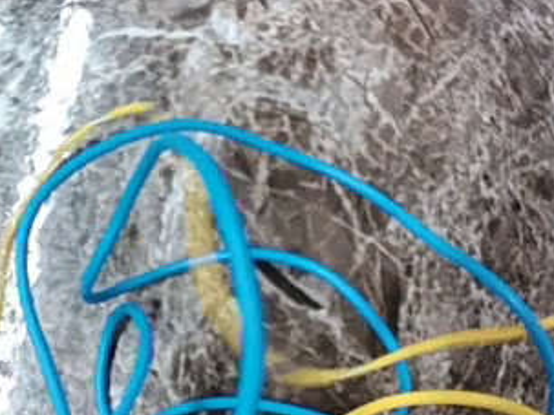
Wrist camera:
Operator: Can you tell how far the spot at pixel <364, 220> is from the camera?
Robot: 108 mm
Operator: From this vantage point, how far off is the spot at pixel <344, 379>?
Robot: 103 mm
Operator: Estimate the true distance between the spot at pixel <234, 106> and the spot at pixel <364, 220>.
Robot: 30 mm
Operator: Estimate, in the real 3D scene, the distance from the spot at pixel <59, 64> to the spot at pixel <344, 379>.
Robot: 77 mm
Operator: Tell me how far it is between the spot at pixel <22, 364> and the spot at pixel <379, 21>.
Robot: 90 mm
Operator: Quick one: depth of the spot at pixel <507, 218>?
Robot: 109 mm
